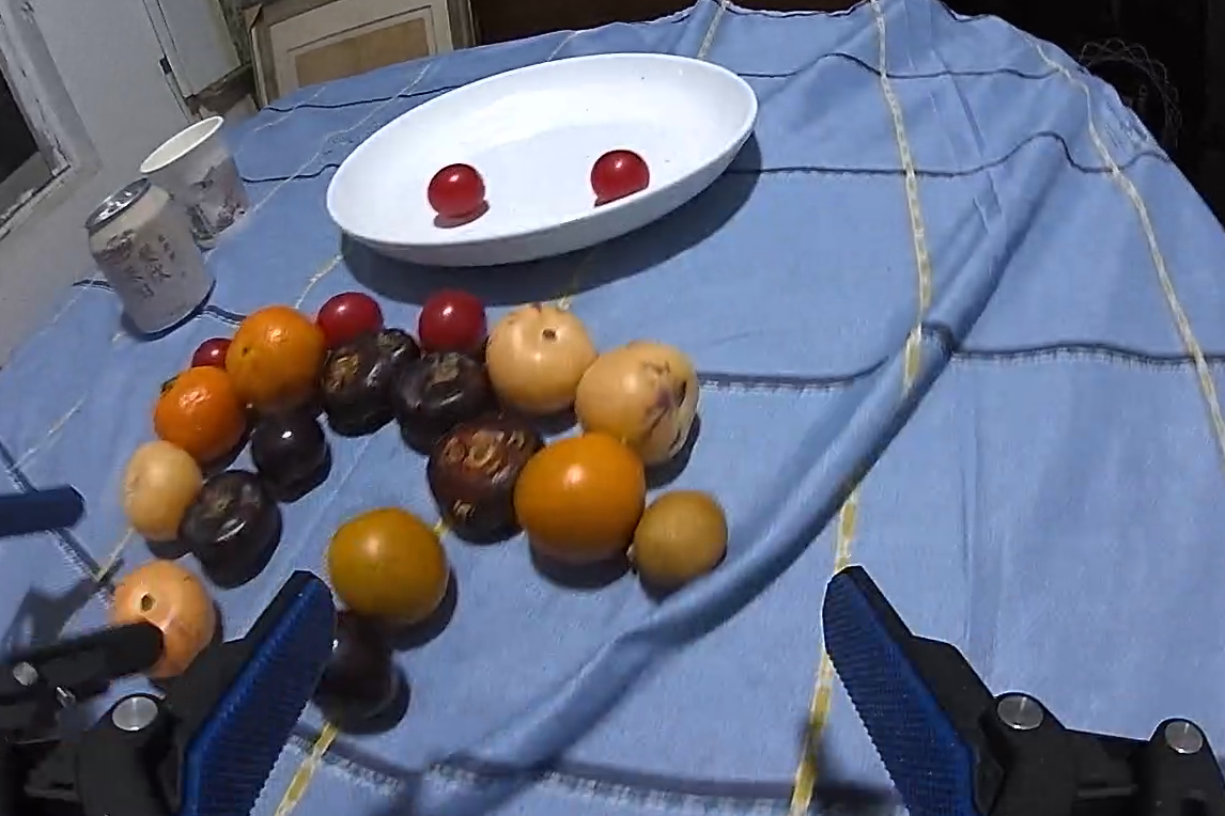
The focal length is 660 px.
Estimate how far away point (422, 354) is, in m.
0.264
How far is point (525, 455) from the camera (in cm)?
20.9
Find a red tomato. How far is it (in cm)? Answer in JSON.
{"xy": [354, 312], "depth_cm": 28.1}
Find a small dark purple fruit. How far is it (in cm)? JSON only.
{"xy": [479, 461], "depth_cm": 21.0}
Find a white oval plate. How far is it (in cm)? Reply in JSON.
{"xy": [538, 124], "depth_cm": 43.2}
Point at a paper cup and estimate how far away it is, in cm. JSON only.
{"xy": [194, 162], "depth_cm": 38.7}
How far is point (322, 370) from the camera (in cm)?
26.4
